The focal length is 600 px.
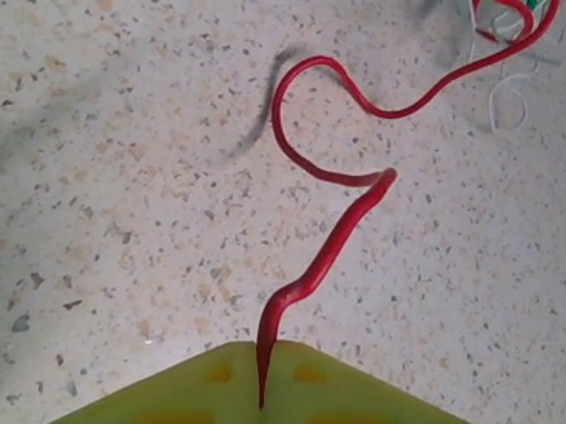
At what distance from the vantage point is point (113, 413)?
0.232 feet

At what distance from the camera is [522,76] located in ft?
1.033

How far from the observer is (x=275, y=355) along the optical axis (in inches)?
3.41

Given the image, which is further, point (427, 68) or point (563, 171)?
point (563, 171)

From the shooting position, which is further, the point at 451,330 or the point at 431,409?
the point at 451,330

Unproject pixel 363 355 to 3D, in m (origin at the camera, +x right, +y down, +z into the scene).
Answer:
(0.025, 0.045, 0.198)

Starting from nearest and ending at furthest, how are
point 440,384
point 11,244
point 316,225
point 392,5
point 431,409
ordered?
1. point 431,409
2. point 11,244
3. point 316,225
4. point 440,384
5. point 392,5

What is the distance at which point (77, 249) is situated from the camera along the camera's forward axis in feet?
0.455

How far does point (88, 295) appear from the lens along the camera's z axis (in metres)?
0.139

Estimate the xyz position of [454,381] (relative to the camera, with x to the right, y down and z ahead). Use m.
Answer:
(0.062, 0.061, 0.228)

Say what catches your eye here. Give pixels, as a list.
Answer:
- red wire (340,235)

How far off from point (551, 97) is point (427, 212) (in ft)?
0.492

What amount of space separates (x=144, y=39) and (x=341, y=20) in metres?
0.088

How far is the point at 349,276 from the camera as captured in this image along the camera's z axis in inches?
7.87

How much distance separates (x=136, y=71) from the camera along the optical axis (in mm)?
157

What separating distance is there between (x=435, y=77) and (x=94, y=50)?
15.8cm

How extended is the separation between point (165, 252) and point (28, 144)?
43mm

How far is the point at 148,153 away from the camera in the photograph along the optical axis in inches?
6.12
